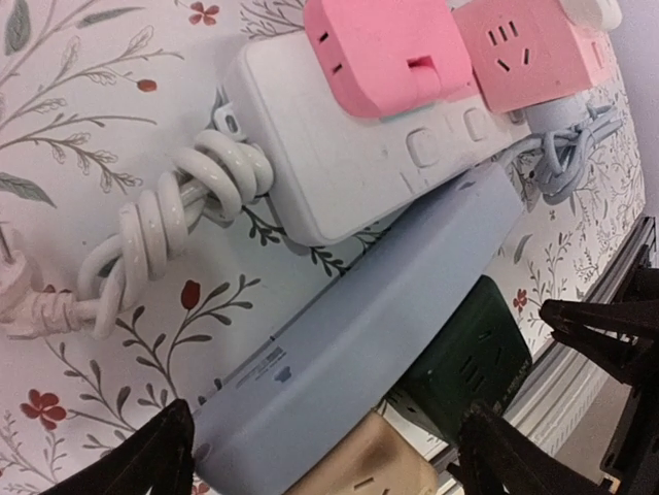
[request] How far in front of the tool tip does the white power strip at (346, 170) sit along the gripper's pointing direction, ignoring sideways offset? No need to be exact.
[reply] 0.06m.
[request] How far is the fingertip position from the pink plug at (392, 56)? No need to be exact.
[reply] 0.12m.
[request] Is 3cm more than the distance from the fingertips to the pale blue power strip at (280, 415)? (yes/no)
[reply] Yes.
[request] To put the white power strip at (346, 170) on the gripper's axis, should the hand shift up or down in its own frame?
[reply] Up.
